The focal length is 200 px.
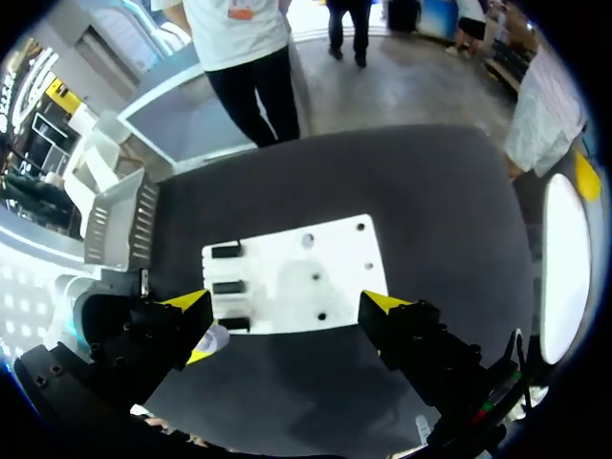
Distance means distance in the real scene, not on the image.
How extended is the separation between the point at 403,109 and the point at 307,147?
4.247 feet

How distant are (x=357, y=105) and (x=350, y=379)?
1.535 m

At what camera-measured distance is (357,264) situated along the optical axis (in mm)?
282

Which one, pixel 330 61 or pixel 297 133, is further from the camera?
pixel 330 61

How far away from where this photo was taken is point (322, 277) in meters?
0.288

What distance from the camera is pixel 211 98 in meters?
1.684

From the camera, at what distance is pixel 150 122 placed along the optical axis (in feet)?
3.573

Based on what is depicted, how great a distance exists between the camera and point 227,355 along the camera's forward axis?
284 mm

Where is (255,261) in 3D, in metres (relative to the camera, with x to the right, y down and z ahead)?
(-0.061, 0.062, 0.318)

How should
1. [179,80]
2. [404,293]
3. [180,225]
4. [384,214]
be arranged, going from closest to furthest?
1. [404,293]
2. [384,214]
3. [180,225]
4. [179,80]

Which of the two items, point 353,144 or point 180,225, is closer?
point 353,144

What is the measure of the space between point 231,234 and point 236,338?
0.601 ft

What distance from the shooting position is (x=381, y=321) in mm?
77

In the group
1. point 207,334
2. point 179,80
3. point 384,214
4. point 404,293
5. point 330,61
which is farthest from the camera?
point 330,61

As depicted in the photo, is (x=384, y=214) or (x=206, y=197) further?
(x=206, y=197)

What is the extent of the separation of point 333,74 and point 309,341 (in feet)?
6.231

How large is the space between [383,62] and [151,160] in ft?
8.171

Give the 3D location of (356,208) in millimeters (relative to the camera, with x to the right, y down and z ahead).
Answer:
(99, -23, 312)

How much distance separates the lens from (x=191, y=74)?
0.688 meters

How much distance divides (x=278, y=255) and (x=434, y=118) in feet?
5.035

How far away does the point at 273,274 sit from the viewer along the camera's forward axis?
1.000 feet

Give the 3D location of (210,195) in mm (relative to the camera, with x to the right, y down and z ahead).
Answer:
(-169, -56, 385)

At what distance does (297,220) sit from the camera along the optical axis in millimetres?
328
